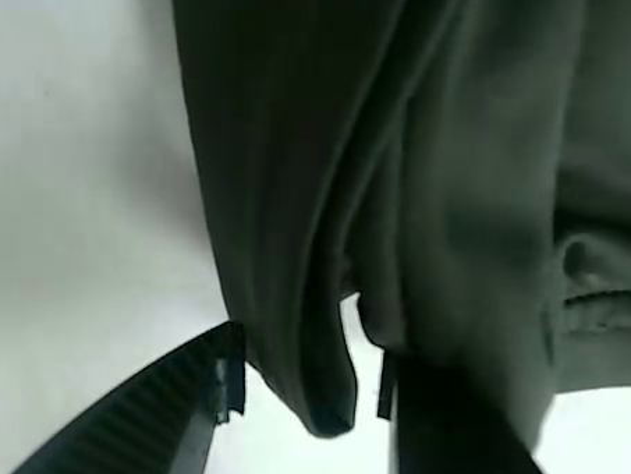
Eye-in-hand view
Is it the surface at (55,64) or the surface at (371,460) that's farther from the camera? the surface at (371,460)
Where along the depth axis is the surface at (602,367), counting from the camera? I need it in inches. about 5.5 inches
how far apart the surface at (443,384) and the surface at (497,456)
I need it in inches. about 0.9 inches
